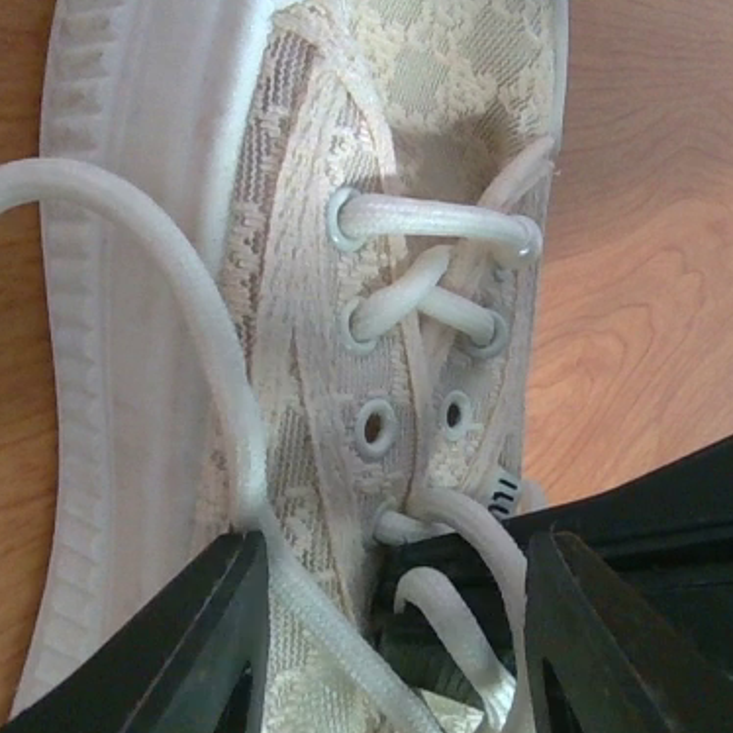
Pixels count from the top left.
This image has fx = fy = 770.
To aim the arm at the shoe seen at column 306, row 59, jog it 0 inches to the left and 2 inches up.
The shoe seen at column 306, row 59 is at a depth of 4 inches.
